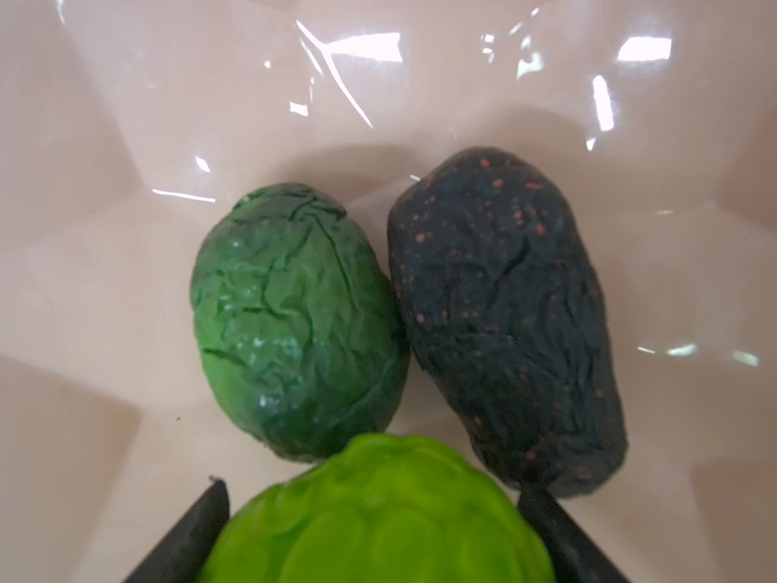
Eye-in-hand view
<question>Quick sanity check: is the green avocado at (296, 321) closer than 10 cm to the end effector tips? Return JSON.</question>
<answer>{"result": true}</answer>
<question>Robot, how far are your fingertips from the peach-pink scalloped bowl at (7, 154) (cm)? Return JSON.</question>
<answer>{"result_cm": 13.1}</answer>
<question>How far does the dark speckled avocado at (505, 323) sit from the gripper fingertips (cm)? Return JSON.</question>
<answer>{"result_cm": 5.2}</answer>
